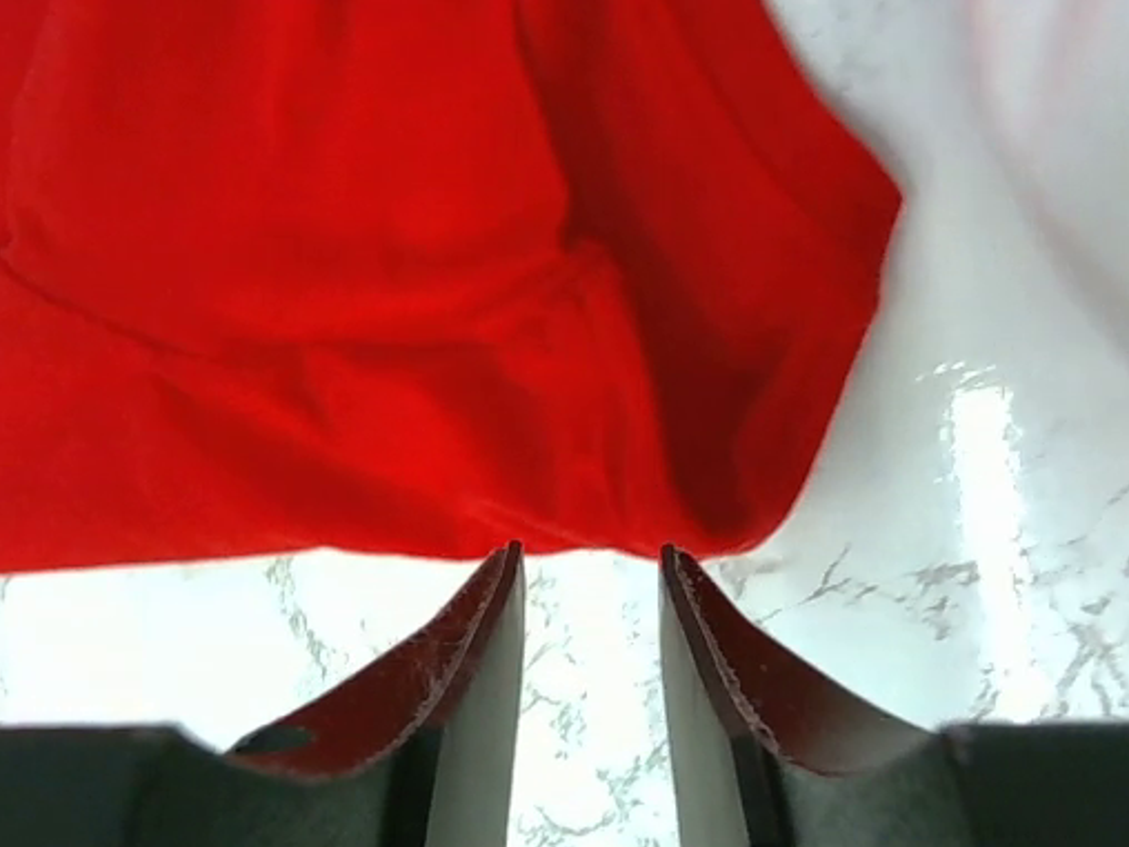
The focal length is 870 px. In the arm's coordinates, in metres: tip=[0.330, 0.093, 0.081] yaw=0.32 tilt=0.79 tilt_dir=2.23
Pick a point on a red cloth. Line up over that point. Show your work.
Red cloth: pixel (438, 236)
Going straight down, the gripper lands at: (657, 519)
Error right in the image: about -0.061 m
Error up in the image: about 0.065 m
Image right, in the arm's axes = (cos(yaw), sin(yaw)) = (cos(0.32), sin(0.32)) = (0.949, 0.315)
Image up, in the arm's axes = (-sin(yaw), cos(yaw)) = (-0.315, 0.949)
Move = error right * image right + error up * image up = -0.061 * (0.949, 0.315) + 0.065 * (-0.315, 0.949) = (-0.078, 0.042) m
Goal = tip + move = (0.330, 0.093) + (-0.078, 0.042) = (0.252, 0.135) m
Length of the move = sqrt((-0.078)^2 + 0.042^2) = 0.089 m
Lined up to begin with (within 0.02 m)? 0.089 >= 0.02, so no
